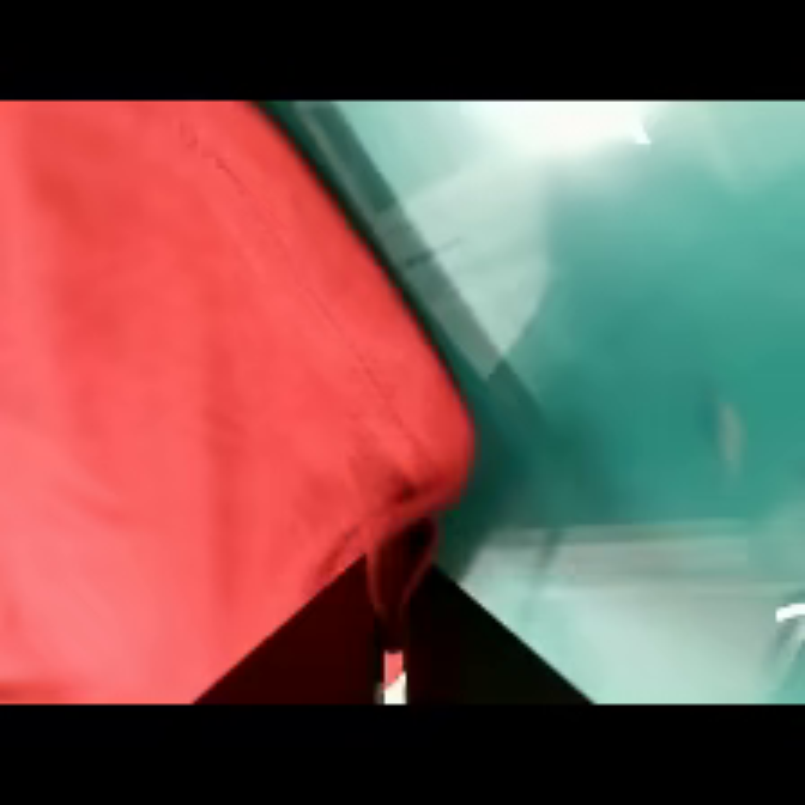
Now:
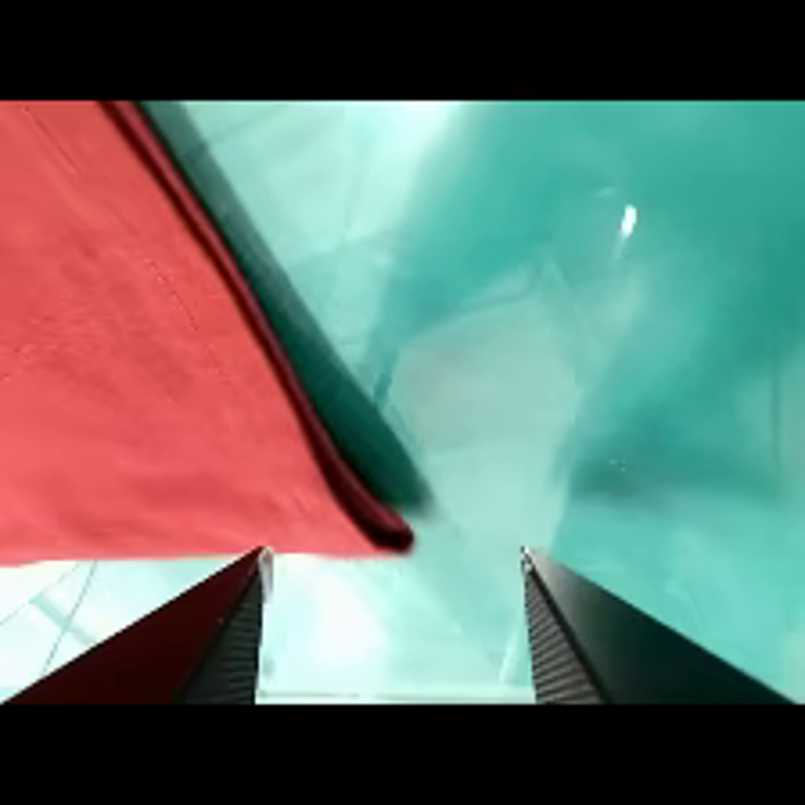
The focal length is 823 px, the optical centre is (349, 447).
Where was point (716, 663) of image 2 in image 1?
on the gripper
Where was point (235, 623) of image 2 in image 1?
on the gripper
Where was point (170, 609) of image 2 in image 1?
on the gripper
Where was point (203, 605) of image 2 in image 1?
on the gripper
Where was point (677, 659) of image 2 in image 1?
on the gripper
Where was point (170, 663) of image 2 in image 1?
on the gripper
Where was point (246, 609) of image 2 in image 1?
on the gripper
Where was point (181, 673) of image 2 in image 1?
on the gripper
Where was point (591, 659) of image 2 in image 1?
on the gripper
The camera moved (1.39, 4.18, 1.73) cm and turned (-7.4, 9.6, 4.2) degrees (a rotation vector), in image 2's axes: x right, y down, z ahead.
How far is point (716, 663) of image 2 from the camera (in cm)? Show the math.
Same point in image 1: it moves with the camera, so can't triangulate
Estimated depth: about 11.9 cm
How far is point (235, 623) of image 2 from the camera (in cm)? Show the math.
Same point in image 1: it moves with the camera, so can't triangulate
Estimated depth: about 13.9 cm
